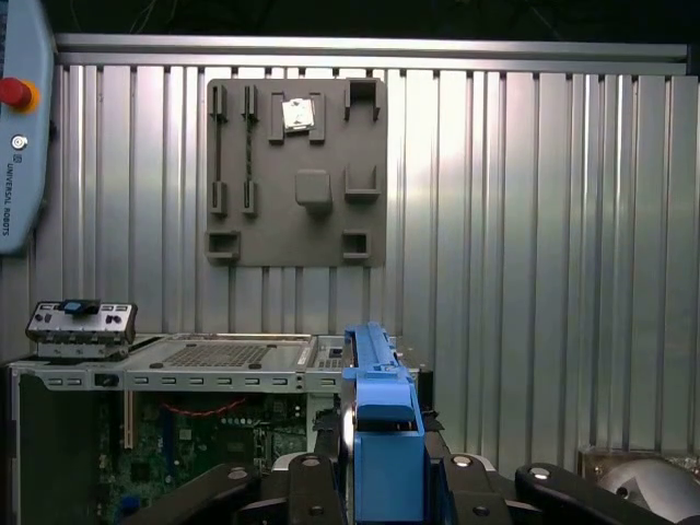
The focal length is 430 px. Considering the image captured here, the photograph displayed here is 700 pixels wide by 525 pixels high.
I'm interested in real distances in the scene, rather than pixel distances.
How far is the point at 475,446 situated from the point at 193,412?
33.3cm

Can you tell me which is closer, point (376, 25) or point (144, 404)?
point (144, 404)

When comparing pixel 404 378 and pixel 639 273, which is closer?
pixel 404 378

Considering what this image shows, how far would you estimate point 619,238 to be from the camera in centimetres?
51.4

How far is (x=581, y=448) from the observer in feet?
1.695

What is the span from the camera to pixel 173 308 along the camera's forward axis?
51.1 cm

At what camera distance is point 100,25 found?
51.93 inches

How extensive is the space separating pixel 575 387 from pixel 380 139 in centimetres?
37.7

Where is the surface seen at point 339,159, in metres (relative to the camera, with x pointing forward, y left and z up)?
(0.502, 0.012, 0.126)

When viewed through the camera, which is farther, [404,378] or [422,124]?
[422,124]

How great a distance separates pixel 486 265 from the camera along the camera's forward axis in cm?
51.3

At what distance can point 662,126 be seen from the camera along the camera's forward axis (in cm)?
51.5

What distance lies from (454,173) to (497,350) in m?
0.216

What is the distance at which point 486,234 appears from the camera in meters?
0.513

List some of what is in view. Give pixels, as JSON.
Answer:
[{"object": "teach pendant", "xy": [15, 164]}]

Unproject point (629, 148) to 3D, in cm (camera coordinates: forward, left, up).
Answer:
(51.4, -33.6, 14.3)

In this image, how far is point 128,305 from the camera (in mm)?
388

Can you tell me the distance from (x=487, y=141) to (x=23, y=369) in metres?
0.513
